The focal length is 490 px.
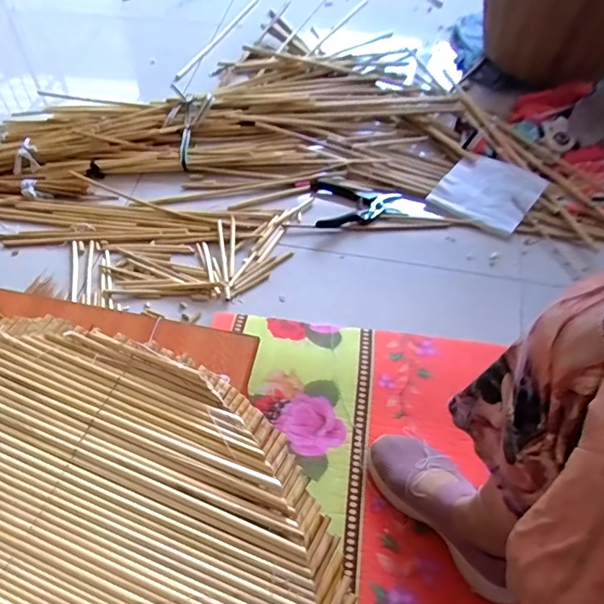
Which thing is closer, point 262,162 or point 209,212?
point 209,212

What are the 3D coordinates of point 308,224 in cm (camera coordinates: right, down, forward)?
(0.8, -15.5, 105.7)

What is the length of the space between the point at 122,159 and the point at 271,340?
57.8 cm

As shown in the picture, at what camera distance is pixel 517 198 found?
3.810 feet

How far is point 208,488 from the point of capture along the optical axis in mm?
442

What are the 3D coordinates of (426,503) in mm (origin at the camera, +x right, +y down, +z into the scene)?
(164, 270, 640)

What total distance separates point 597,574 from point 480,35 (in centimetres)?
183.5

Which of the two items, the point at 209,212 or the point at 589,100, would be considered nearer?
the point at 209,212

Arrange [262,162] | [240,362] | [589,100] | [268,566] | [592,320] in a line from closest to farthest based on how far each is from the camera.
1. [592,320]
2. [268,566]
3. [240,362]
4. [262,162]
5. [589,100]

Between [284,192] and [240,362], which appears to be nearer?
[240,362]

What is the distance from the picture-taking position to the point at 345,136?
4.111 feet

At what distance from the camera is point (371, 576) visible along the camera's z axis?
62.5 cm

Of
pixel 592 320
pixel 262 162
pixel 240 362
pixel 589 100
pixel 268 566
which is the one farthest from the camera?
pixel 589 100

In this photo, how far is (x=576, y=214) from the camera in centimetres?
117.1

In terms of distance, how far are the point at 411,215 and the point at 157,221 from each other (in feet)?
1.77

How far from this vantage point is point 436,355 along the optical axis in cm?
87.4

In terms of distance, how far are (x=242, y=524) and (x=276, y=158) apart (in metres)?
0.92

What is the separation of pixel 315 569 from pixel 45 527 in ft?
0.84

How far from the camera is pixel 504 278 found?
3.325ft

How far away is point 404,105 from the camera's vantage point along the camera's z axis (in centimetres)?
138.2

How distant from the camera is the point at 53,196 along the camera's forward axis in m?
1.05

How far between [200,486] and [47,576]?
0.518 feet

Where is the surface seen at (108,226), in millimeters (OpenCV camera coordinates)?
(-409, -156, 1021)
